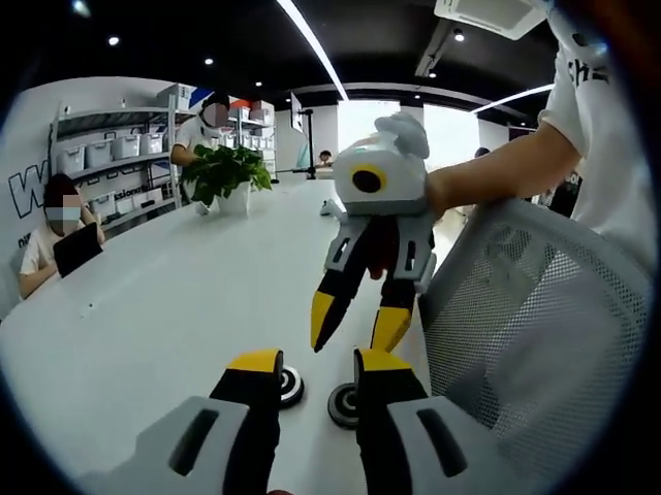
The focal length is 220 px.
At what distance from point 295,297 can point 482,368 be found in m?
0.264

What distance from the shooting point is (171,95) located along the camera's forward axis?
1537 mm

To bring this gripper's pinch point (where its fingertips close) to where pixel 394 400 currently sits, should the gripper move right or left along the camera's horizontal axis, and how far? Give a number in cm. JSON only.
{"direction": "right", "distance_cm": 2.1}

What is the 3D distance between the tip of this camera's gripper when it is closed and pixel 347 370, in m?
0.104

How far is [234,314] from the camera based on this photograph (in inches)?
10.89

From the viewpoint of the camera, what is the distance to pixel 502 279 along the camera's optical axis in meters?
0.179

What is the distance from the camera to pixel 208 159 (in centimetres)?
69.7

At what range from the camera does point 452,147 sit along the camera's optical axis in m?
4.671

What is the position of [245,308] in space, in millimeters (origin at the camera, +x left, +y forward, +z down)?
(115, 289, 82)

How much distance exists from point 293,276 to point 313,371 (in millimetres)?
198

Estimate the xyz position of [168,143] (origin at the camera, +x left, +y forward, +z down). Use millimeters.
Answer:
(1759, 1747, -1204)

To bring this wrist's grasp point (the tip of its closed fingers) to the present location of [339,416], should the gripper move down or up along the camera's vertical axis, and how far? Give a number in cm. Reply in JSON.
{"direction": "down", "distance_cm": 7.2}

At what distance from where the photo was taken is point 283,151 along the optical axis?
530.7 centimetres

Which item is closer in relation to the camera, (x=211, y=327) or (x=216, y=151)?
(x=211, y=327)

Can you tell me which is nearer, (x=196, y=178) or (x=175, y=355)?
(x=175, y=355)

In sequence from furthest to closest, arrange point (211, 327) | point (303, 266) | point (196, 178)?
point (196, 178) → point (303, 266) → point (211, 327)

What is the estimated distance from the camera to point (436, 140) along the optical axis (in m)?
4.728

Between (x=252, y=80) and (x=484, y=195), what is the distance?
202.55 inches

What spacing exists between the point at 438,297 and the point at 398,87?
5599mm

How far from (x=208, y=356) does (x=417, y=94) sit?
633.1 cm

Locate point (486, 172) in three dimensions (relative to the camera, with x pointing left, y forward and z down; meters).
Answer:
(-0.195, 0.199, -0.095)

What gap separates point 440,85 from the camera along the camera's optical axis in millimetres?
3455

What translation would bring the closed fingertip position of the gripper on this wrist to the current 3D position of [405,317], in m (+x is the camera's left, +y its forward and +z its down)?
(-0.052, 0.025, -0.013)

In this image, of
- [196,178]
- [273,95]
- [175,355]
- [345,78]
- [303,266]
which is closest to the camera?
[175,355]

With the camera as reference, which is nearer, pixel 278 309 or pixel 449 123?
pixel 278 309

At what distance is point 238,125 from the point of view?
304.8 cm

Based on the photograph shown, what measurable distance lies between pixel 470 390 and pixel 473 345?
1.96 inches
